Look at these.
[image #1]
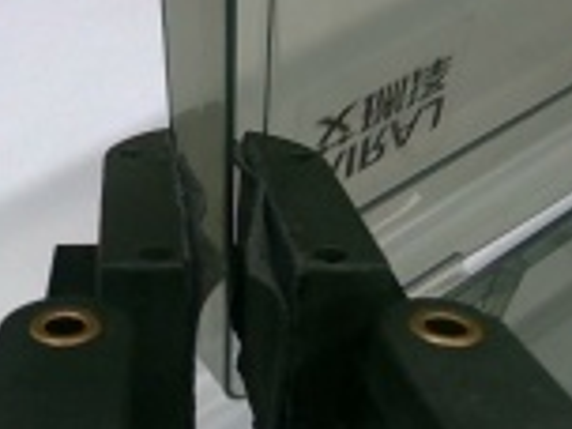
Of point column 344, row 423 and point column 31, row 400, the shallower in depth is point column 31, row 400.
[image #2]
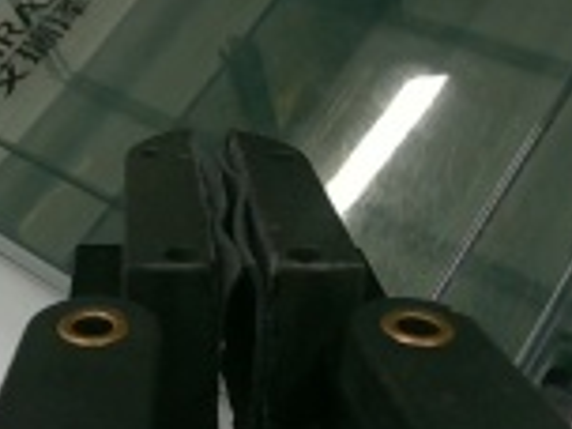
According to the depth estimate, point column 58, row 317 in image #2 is eight centimetres from the camera.
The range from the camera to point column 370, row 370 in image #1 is eight centimetres.
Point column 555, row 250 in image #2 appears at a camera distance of sixteen centimetres.
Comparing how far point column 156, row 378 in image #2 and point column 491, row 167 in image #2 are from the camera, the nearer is point column 156, row 378 in image #2.
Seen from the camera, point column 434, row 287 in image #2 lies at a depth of sixteen centimetres.
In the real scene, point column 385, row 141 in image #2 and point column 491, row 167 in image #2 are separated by two centimetres, point to point.
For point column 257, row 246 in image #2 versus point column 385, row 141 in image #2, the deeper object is point column 385, row 141 in image #2.
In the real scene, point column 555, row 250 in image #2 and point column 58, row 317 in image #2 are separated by eleven centimetres, point to point.
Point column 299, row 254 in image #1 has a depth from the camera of nine centimetres.
